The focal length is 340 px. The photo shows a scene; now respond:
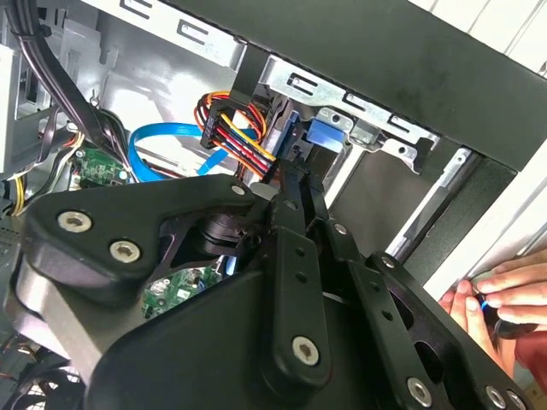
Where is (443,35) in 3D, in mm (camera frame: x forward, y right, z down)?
(125, 64, -63)

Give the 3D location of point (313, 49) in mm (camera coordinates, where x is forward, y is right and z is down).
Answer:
(128, 16, -58)

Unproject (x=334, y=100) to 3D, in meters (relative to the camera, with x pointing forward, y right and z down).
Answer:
(0.141, 0.026, -0.043)

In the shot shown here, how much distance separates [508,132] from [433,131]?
3.1 cm

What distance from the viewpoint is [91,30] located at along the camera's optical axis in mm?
227

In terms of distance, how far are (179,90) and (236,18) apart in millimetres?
193

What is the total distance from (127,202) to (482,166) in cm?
14.5

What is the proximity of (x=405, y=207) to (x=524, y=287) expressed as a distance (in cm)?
27.2

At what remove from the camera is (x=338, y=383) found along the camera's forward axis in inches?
2.66

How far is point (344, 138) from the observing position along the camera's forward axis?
16.0cm

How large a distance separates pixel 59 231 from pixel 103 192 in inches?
0.66

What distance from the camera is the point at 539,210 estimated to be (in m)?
0.358

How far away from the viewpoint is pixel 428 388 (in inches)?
2.64

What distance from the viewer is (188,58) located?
289mm

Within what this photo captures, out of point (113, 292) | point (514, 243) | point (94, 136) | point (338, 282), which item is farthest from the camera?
point (514, 243)

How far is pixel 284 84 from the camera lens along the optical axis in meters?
0.138

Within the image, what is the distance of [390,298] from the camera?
0.092 metres

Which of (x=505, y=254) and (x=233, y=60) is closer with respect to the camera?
(x=233, y=60)

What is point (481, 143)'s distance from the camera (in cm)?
14.3

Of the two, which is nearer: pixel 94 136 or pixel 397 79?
pixel 397 79

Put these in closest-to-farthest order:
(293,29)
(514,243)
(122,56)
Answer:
(293,29)
(122,56)
(514,243)

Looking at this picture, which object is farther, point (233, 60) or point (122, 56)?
point (122, 56)
